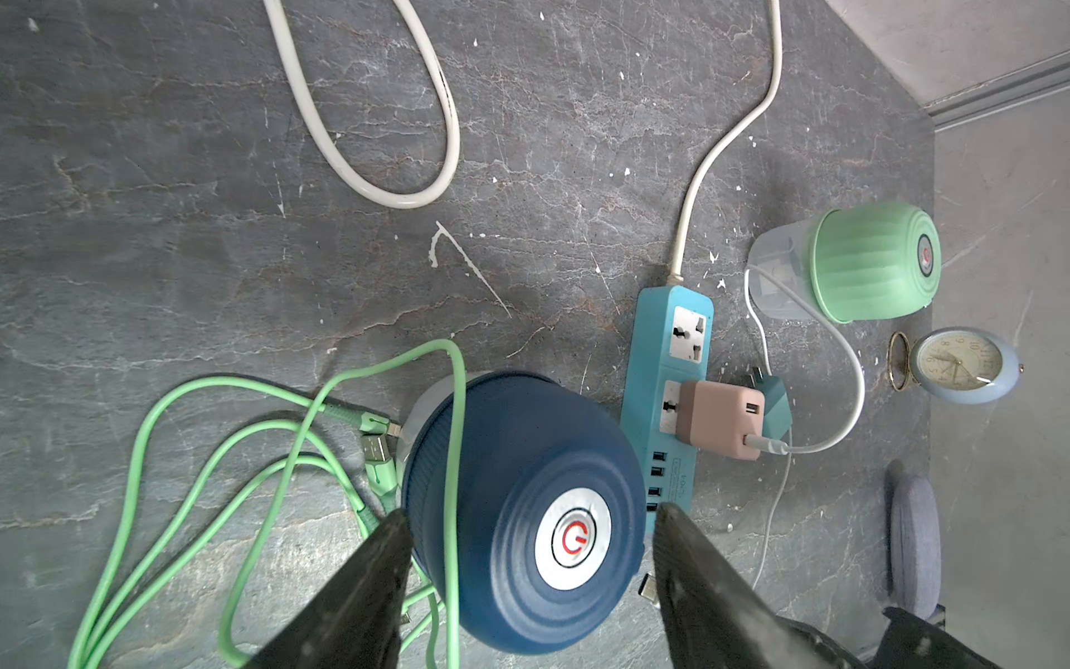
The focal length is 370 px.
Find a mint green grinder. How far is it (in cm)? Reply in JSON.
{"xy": [856, 261], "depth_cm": 27.3}
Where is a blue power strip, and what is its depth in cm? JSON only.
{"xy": [674, 312], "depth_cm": 26.1}
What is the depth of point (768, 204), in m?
0.371
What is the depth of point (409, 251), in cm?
20.7
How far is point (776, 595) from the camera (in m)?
0.358
